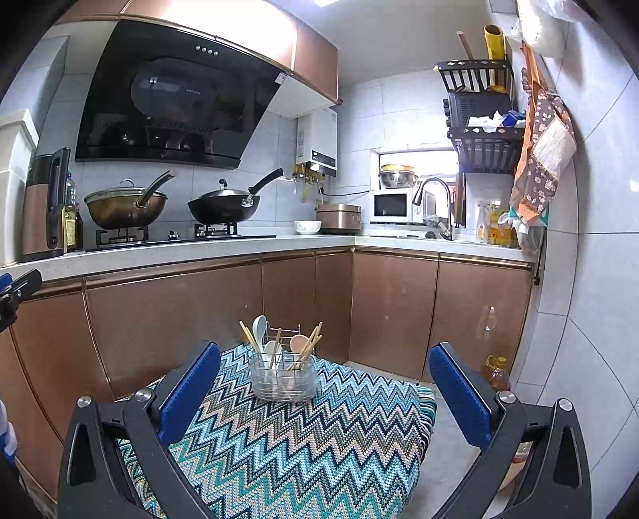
> camera to point (527,229) distance pls
595 millimetres
> what's the real distance point (408,215) to point (348,260)
635 millimetres
> Of point (309,160) and point (348,260), which lies nearer to the camera?
point (348,260)
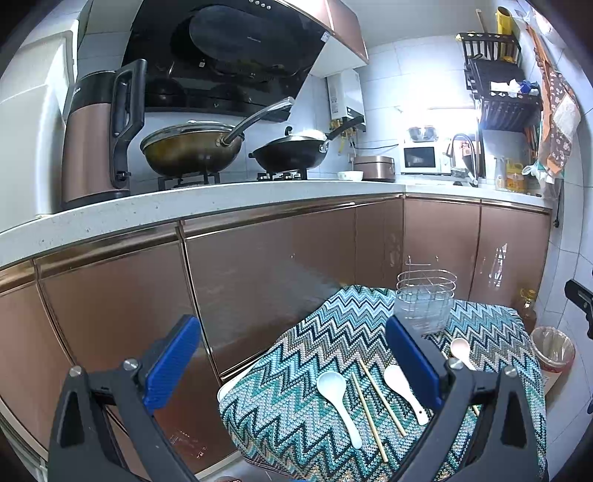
> camera to point (456,276) distance pls
1016 millimetres
> what's the real distance point (265,62) to point (456,276)
1406 millimetres
> Of point (460,220) and point (265,62), which lies nearer to the camera?
point (265,62)
